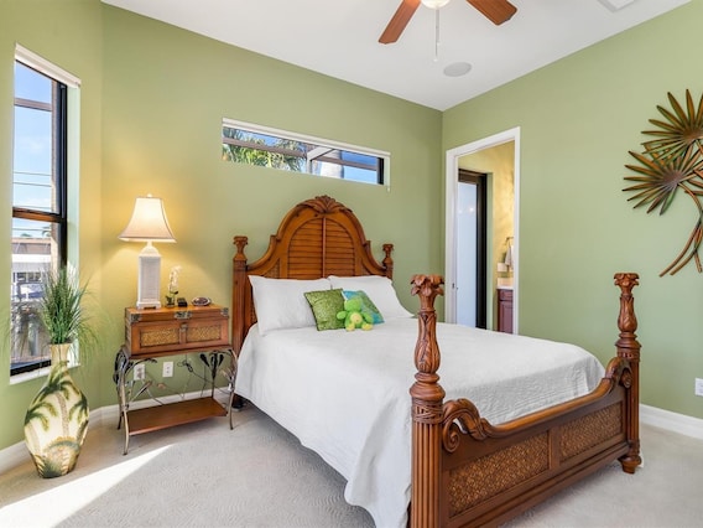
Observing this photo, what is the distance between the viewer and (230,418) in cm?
280

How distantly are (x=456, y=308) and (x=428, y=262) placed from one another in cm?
66

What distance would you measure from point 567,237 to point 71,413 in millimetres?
3926

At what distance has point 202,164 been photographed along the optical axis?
330 centimetres

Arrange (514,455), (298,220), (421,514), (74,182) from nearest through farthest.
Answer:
1. (421,514)
2. (514,455)
3. (74,182)
4. (298,220)

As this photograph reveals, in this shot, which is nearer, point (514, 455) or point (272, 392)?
point (514, 455)

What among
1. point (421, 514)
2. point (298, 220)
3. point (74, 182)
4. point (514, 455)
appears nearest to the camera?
point (421, 514)

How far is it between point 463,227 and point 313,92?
107 inches

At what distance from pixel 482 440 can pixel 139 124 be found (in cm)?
315

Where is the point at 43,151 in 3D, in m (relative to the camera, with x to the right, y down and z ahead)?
(-2.04, -0.74, 2.60)

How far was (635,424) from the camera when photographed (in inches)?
90.9

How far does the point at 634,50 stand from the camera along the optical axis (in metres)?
3.14

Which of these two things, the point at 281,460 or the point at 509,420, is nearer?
the point at 509,420

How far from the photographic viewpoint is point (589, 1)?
284cm

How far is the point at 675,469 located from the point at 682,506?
0.45 meters

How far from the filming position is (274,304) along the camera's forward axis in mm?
3059

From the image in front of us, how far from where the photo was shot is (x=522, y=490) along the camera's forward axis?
5.83 feet

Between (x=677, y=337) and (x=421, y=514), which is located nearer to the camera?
(x=421, y=514)

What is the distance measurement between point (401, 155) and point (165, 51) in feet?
8.26

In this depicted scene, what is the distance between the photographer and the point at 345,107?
13.5 ft

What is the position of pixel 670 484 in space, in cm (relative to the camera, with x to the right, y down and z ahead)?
(173, 119, 217)

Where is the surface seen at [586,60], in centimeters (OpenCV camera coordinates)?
(203, -176, 344)

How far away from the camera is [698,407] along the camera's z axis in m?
2.81
